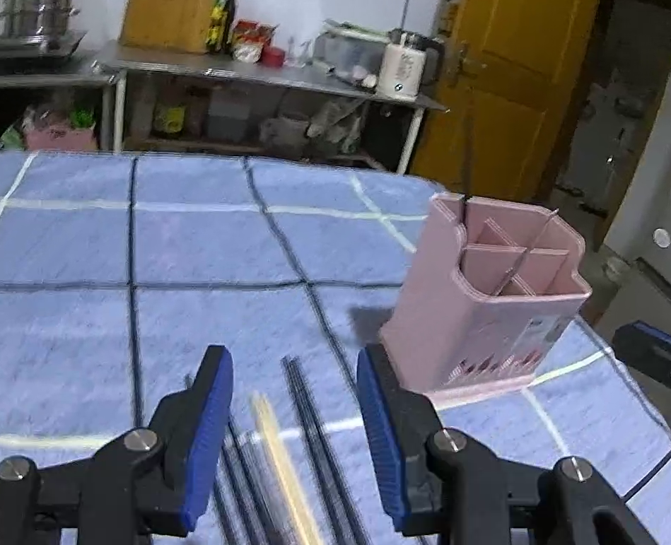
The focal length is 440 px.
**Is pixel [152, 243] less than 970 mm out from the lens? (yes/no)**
yes

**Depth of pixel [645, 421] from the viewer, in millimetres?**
I'd say 370 mm.

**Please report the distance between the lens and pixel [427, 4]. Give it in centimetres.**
Its depth is about 165.1 cm.

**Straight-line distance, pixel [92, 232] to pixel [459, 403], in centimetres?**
approx 39.1 cm

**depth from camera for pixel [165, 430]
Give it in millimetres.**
Somewhere near 83 mm.

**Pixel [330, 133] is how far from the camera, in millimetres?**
It's roughly 1716 mm from the lens.

